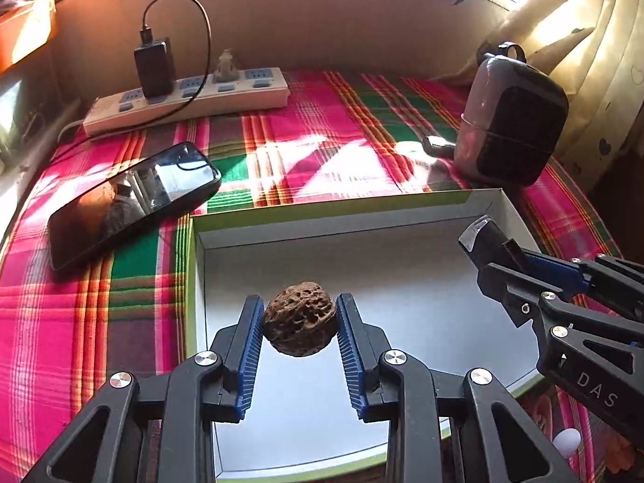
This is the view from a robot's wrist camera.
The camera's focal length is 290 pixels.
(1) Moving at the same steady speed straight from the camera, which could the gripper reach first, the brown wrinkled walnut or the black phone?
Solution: the brown wrinkled walnut
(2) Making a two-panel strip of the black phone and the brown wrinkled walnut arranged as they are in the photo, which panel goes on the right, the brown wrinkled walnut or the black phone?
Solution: the brown wrinkled walnut
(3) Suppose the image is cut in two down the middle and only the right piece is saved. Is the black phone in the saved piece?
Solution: no
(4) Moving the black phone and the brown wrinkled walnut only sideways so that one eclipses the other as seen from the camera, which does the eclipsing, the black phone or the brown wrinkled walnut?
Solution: the brown wrinkled walnut
